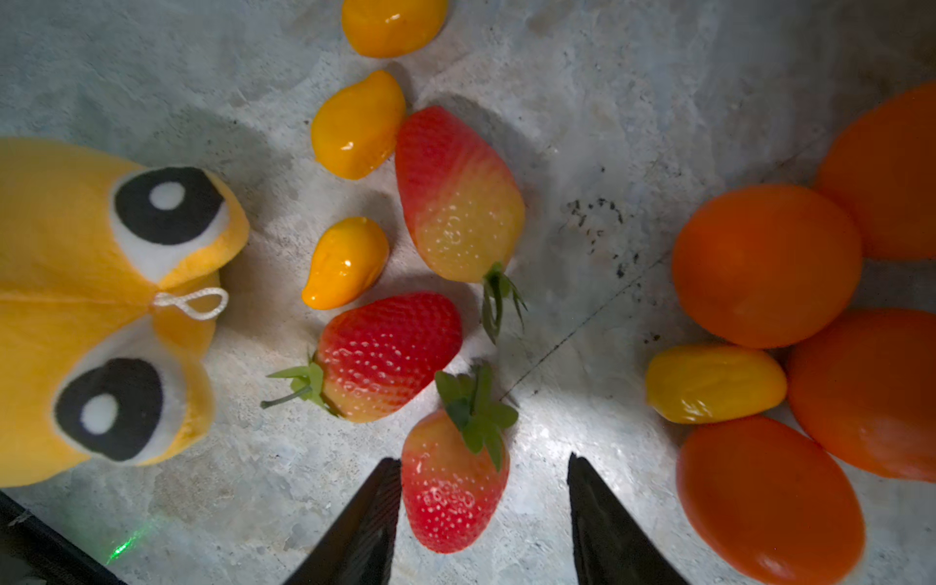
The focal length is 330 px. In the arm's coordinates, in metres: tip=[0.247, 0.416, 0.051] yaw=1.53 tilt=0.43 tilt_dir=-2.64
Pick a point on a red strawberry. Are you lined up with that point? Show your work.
Red strawberry: at (459, 193)
Going straight down, the gripper lands at: (491, 436)
Error right in the image ~ -0.007 m
Error up in the image ~ 0.076 m
Image right, in the arm's axes = (cos(yaw), sin(yaw)) = (cos(1.53), sin(1.53)) = (0.041, 0.999)
Image up, in the arm's axes = (-sin(yaw), cos(yaw)) = (-0.999, 0.041)
Move = error right * image right + error up * image up = -0.007 * (0.041, 0.999) + 0.076 * (-0.999, 0.041) = (-0.076, -0.004) m
Target = tip + move = (0.247, 0.416) + (-0.076, -0.004) = (0.171, 0.412) m
Distance to move = sqrt((-0.076)**2 + (-0.004)**2) = 0.076 m
Lined up (within 0.02 m)? 0.076 >= 0.02, so no
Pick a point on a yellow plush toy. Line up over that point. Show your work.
Yellow plush toy: at (118, 236)
Going straight down, the gripper lands at: (491, 436)
Error right in the image ~ -0.116 m
Error up in the image ~ 0.065 m
Image right, in the arm's axes = (cos(yaw), sin(yaw)) = (cos(1.53), sin(1.53)) = (0.041, 0.999)
Image up, in the arm's axes = (-sin(yaw), cos(yaw)) = (-0.999, 0.041)
Move = error right * image right + error up * image up = -0.116 * (0.041, 0.999) + 0.065 * (-0.999, 0.041) = (-0.070, -0.113) m
Target = tip + move = (0.247, 0.416) + (-0.070, -0.113) = (0.177, 0.303) m
Distance to move = sqrt((-0.070)**2 + (-0.113)**2) = 0.133 m
Lined up already (within 0.02 m)? 0.133 >= 0.02, so no
